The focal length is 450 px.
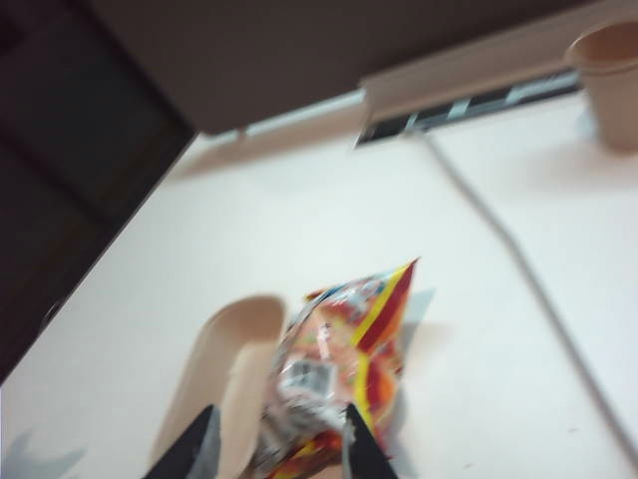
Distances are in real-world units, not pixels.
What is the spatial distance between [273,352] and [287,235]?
7.35 inches

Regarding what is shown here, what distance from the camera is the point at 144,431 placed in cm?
48.2

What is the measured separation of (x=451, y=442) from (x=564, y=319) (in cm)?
12.2

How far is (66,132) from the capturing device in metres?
2.897

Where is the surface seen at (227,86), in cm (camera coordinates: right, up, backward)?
(-17.5, 27.3, -81.9)

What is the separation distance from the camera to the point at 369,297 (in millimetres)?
356

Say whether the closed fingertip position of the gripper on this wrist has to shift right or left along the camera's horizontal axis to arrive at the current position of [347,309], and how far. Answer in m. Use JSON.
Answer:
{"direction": "right", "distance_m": 0.027}

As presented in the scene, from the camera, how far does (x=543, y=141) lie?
1.573 ft

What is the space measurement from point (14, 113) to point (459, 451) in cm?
315.9

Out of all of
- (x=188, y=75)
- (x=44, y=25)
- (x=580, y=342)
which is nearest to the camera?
(x=580, y=342)

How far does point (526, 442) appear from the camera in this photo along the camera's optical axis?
0.293 m

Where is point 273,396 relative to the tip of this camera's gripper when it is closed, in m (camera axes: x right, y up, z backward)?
(-0.027, -0.073, -0.221)

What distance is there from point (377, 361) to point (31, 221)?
2.922 metres

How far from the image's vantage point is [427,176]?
0.538 m

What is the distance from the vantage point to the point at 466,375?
13.57 inches

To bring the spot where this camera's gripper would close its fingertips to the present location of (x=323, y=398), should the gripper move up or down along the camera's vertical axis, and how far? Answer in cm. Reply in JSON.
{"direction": "down", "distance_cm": 7.0}

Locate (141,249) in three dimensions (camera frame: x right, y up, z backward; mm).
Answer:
(-325, -21, -804)

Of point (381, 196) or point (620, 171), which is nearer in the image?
point (620, 171)

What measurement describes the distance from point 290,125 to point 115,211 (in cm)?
261.3

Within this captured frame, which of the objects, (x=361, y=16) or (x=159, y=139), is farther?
(x=159, y=139)

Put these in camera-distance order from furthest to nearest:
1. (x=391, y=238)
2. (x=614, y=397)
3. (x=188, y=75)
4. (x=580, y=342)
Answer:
1. (x=188, y=75)
2. (x=391, y=238)
3. (x=580, y=342)
4. (x=614, y=397)

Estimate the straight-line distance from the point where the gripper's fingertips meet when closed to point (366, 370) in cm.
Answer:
24.6

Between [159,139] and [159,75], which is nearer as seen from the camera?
[159,75]

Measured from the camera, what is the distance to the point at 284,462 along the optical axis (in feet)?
1.043

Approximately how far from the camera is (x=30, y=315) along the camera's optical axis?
2.609 meters

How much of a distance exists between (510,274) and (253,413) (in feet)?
0.857

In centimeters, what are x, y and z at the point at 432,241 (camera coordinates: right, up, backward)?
(10.9, -0.4, -45.8)
